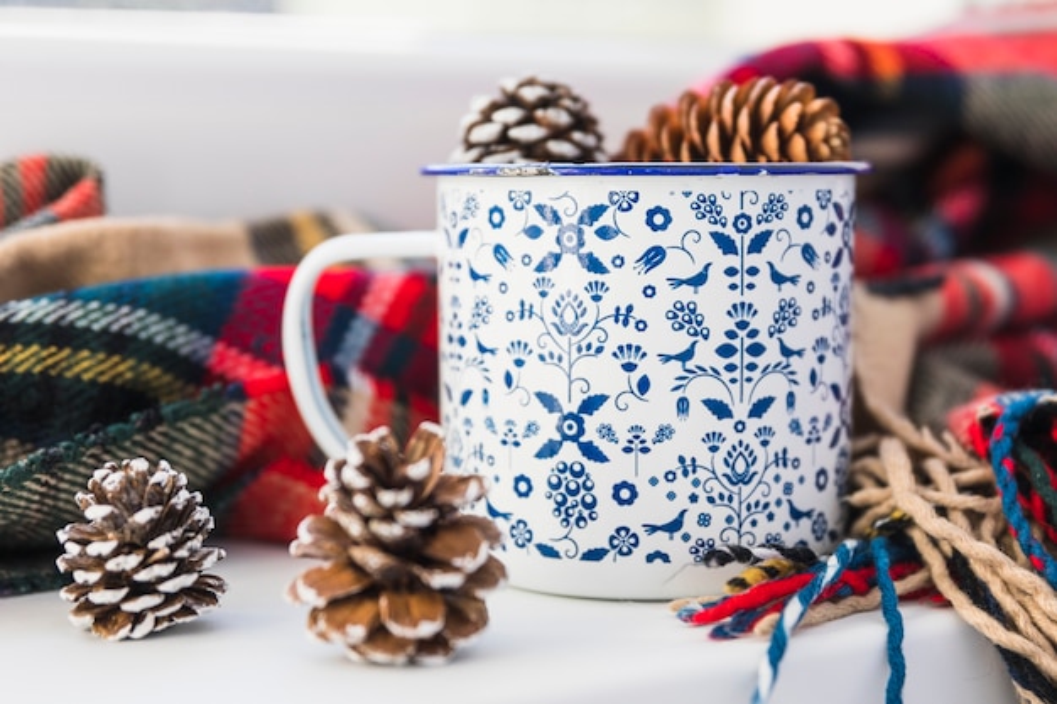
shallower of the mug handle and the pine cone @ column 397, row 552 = the pine cone
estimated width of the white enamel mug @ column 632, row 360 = 3.3 inches
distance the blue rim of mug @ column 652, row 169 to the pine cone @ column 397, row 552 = 3.4 inches
